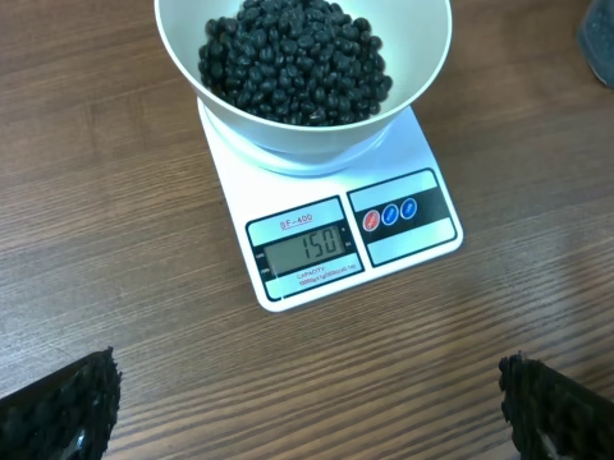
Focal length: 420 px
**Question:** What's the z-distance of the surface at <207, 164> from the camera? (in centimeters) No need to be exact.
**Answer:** roughly 31 centimeters

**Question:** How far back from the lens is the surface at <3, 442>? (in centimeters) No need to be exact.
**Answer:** roughly 6 centimeters

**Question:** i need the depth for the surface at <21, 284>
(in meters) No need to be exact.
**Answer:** roughly 0.28 meters

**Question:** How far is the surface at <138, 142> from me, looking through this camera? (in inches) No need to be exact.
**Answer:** roughly 12 inches

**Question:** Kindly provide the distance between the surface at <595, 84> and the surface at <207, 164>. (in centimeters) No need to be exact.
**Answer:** roughly 35 centimeters

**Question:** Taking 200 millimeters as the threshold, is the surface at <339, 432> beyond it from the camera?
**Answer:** yes

